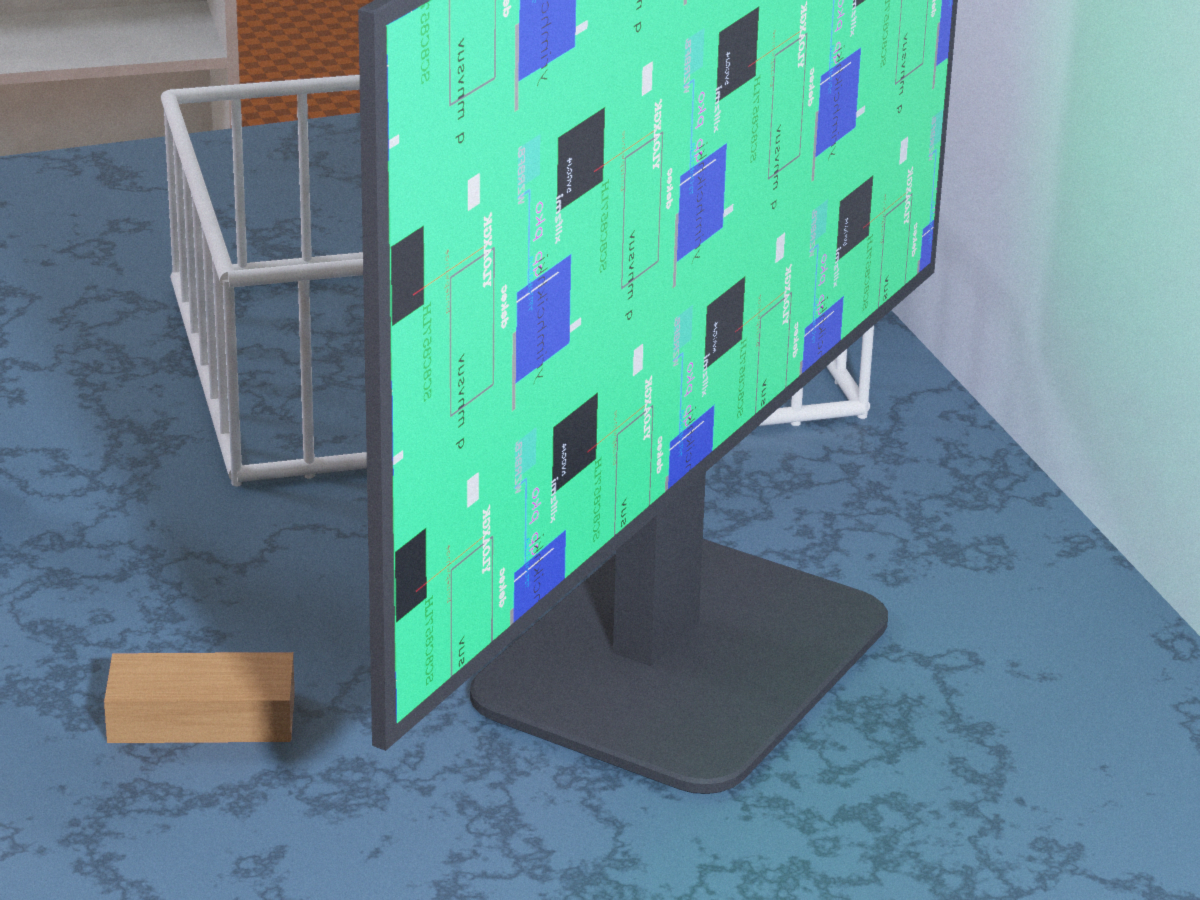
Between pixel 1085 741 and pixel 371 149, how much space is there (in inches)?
23.70

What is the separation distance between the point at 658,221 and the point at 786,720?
0.991 feet

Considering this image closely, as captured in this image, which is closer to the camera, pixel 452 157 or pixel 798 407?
pixel 452 157

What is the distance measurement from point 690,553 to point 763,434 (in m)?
0.26

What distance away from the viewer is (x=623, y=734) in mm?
1649

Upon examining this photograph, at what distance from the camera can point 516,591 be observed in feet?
4.96

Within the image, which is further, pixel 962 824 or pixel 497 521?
pixel 962 824

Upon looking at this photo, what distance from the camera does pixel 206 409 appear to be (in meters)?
1.97

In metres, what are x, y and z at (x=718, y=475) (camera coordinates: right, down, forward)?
(0.075, 0.016, 1.912)

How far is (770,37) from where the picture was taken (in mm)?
1592

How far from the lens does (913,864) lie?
1572 mm

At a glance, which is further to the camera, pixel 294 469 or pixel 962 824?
pixel 294 469

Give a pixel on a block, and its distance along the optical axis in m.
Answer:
[200, 697], 1.640 m

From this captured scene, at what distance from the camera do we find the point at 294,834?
1.58m

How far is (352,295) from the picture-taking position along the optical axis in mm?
2115

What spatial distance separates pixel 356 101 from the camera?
4.51 m

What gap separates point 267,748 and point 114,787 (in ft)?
0.28

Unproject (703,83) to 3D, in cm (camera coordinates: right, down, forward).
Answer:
(5.2, -18.6, 153.8)
